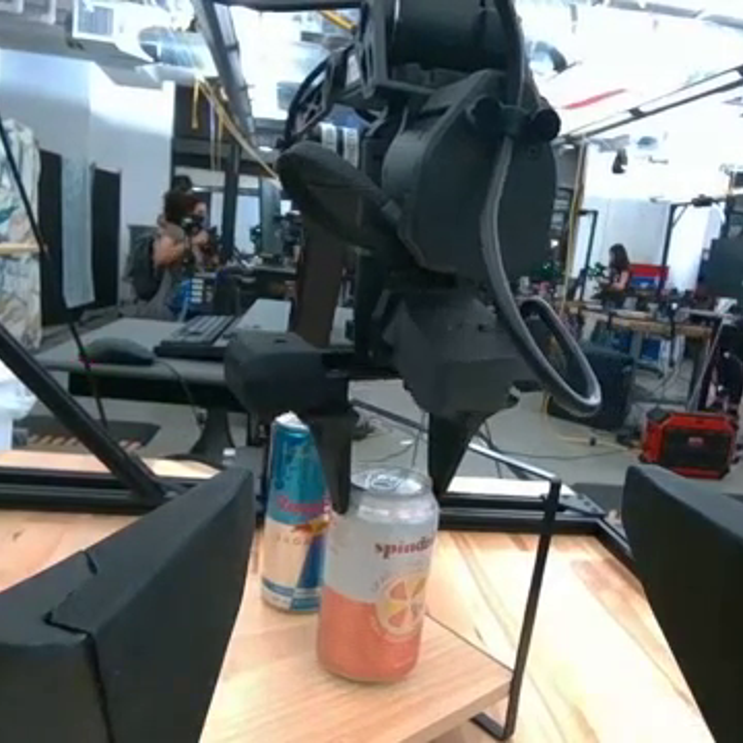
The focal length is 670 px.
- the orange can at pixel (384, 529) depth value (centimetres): 37.8
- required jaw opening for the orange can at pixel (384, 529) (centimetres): 6.0
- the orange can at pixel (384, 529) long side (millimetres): 129
